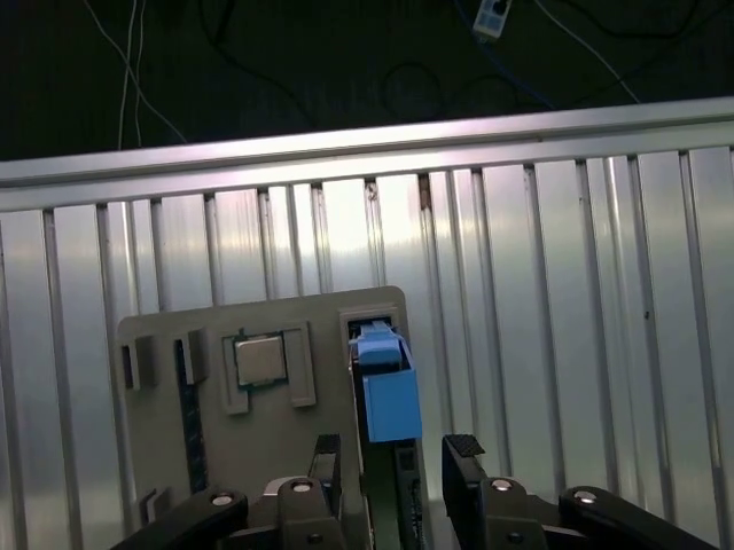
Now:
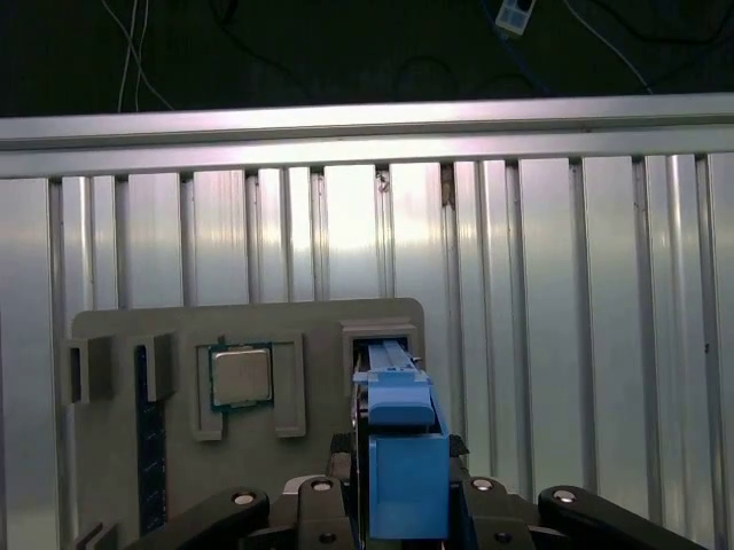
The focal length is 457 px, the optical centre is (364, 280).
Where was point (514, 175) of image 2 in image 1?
[479, 181]
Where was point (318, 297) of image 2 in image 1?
[323, 291]
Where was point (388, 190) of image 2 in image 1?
[376, 199]
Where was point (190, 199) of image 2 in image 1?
[213, 215]
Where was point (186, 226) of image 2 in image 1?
[210, 238]
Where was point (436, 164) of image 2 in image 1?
[414, 175]
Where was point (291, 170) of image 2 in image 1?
[295, 186]
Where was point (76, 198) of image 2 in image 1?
[119, 220]
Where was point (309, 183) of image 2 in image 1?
[310, 197]
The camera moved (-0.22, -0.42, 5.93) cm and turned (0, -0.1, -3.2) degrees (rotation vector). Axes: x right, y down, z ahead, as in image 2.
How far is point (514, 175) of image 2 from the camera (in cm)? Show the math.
In image 1: (479, 181)
Lens distortion: small
With the camera's turn undone = (479, 181) rotated by (0, 0.1, 3.2) degrees = (485, 188)
Shift in x = 485 − 514 = -29 px
Pixels from centre = 485 − 364 = 121 px
Depth = (focal length × move right − pixels from centre × move ahead) / shift = (457 × (-0.22) − 121 × 5.93) / (-29) = (-100.54 − 717.53) / (-29) = -818.07 / (-29) = 28.2 cm
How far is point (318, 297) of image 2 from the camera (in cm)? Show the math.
In image 1: (323, 291)
Lens distortion: small
With the camera's turn undone = (323, 291) rotated by (0, 0.1, 3.2) degrees = (323, 289)
Shift in y = 289 − 297 = -8 px, too small to triangulate
Estimated depth ≈ 28.0 cm
